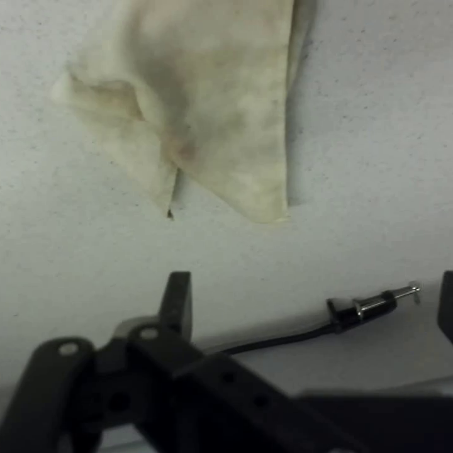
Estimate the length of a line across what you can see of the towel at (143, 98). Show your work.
Actual size ≈ 16.1 cm
Endpoints: (52, 91), (284, 111)
Size in the image = √((284 − 52)² + (111 − 91)²) = 233 px
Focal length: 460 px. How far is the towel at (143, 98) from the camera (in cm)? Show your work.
Depth = focal length × actual size ÷ size in the image = 460 × 16.1 ÷ 233 = 31.8 cm
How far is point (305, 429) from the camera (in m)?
0.07
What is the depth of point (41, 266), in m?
0.48
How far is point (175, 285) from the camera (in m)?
0.14
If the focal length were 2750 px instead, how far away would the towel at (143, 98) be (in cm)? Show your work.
Depth = focal length × actual size ÷ size in the image = 2750 × 16.1 ÷ 233 = 190.0 cm
